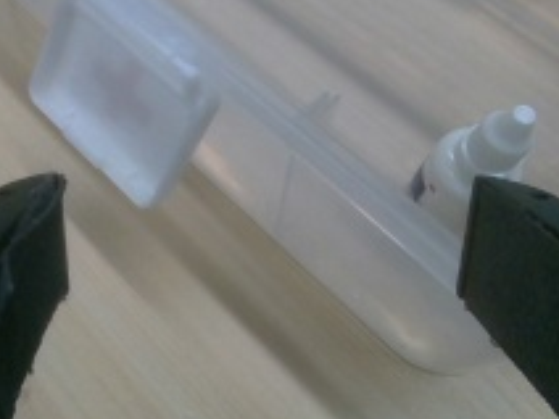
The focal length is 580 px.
**Question:** What's the z-distance of the small white dropper bottle at (475, 159) from the camera, in centimeters?
**Answer:** 19.0 cm

**Question:** Depth ordering question: pixel (315, 364) in front of pixel (307, 183) relative to the camera?
**Answer:** no

**Question:** How far from the camera would you say pixel (164, 119) is, in centimeters?
**Answer:** 17.6 cm

**Question:** Find the distance between pixel (122, 412) and the camera. (Unit: centimeters)
**Answer:** 21.4 cm

**Question:** Please identify which of pixel (436, 412) and pixel (549, 262) is nearest the camera.
**Answer:** pixel (549, 262)

**Question:** Please determine how far apart pixel (436, 412) and the small white dropper bottle at (475, 159) are. (Unit: centimeters)
**Answer:** 9.8 cm

